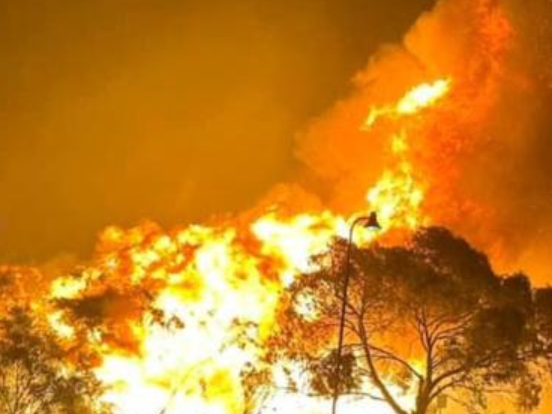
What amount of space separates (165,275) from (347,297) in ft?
29.5

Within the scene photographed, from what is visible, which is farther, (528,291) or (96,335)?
(96,335)

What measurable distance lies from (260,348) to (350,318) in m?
4.51

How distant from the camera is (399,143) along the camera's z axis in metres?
38.3

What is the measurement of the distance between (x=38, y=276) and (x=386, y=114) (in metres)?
17.2

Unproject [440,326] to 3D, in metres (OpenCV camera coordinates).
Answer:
(5.21, 3.79, 26.23)

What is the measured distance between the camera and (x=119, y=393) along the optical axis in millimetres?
30331

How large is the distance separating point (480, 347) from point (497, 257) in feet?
45.5

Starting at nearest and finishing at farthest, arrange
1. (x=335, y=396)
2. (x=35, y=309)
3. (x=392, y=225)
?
(x=335, y=396)
(x=35, y=309)
(x=392, y=225)

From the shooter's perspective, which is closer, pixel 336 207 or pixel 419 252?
pixel 419 252

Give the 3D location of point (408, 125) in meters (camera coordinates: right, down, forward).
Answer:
(6.13, -3.77, 38.31)

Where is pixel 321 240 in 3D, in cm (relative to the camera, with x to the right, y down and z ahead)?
(193, 142, 3515)

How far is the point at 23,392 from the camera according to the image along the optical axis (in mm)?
27097

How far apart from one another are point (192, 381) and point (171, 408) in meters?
1.22

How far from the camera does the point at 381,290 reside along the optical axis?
25.7m

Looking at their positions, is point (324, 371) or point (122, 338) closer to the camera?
point (324, 371)

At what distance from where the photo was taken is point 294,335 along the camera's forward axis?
88.6ft

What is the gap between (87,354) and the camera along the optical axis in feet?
96.2

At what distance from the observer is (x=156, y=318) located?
1216 inches

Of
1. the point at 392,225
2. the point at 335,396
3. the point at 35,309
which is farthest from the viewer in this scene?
the point at 392,225

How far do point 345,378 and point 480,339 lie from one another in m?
4.34

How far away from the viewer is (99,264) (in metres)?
33.5

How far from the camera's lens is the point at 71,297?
103 feet
